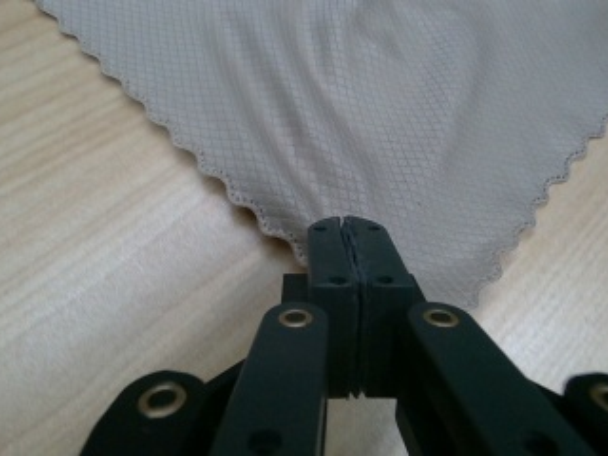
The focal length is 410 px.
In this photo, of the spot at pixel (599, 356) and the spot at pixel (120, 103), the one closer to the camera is the spot at pixel (599, 356).
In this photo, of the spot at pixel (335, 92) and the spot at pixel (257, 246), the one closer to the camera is the spot at pixel (257, 246).
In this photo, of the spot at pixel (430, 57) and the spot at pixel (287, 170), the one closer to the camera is the spot at pixel (287, 170).
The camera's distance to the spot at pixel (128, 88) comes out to 14.3cm.
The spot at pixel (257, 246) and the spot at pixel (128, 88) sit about 7.6cm from each other.
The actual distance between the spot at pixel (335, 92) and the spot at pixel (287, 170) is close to 4.5cm.
